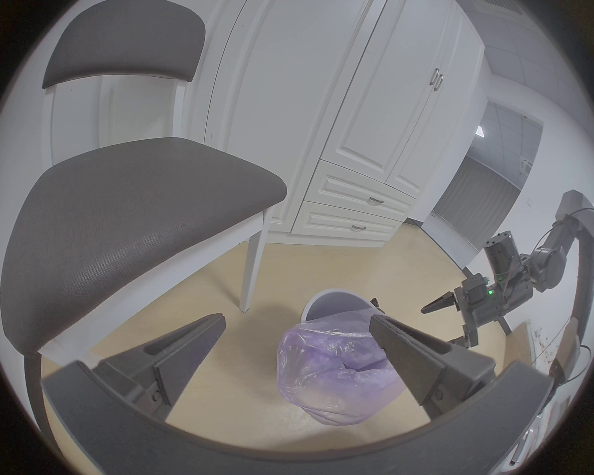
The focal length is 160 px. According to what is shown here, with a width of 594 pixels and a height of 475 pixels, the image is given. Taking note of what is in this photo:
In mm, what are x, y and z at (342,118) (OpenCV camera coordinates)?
(161, -419, 472)

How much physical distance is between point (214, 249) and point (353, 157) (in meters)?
0.620

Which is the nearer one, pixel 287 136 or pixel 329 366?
pixel 329 366

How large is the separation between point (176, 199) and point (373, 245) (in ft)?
3.840

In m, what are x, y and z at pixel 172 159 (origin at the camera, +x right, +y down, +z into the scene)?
(-0.189, -0.120, 0.191)

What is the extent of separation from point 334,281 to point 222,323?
701 mm

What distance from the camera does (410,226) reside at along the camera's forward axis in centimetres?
199.0

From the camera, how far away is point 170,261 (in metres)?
0.136

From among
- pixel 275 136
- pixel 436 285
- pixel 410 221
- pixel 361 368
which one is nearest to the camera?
pixel 361 368

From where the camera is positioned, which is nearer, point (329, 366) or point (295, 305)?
point (329, 366)

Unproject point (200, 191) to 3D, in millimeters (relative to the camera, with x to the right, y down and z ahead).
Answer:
(-102, -49, 150)

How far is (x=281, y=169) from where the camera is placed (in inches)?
21.61

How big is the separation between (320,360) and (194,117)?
25.38 inches

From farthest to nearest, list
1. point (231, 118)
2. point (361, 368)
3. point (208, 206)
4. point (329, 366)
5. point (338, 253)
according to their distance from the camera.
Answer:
point (338, 253) > point (231, 118) > point (361, 368) > point (329, 366) > point (208, 206)

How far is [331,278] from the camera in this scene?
29.30 inches

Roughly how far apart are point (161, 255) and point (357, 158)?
699 mm

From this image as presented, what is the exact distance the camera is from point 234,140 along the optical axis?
17.22 inches

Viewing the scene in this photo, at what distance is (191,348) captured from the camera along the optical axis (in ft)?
0.185

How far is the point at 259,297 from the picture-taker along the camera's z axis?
55.3 cm

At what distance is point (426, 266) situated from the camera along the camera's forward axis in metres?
1.208

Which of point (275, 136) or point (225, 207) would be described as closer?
point (225, 207)

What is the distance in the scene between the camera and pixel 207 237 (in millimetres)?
135
